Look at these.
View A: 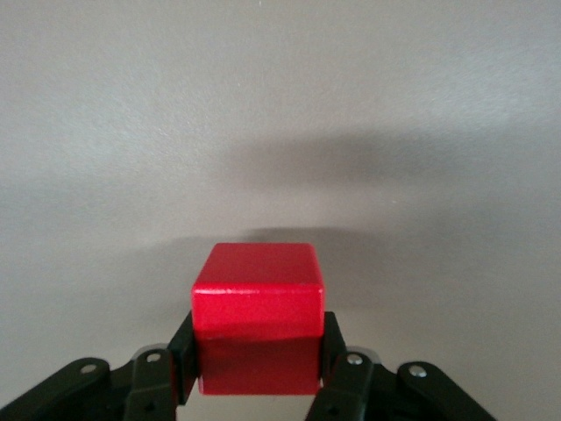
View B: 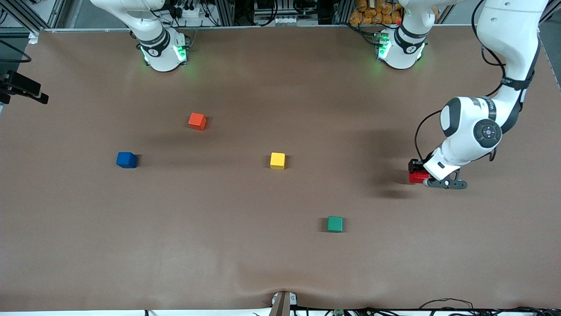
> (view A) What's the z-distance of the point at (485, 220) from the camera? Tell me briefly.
Looks like 217 millimeters.
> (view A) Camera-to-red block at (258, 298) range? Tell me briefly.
Looks like 132 millimeters.
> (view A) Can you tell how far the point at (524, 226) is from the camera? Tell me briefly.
Roughly 218 millimeters.
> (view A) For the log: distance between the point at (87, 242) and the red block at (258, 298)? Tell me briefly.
Looks like 145 millimeters.
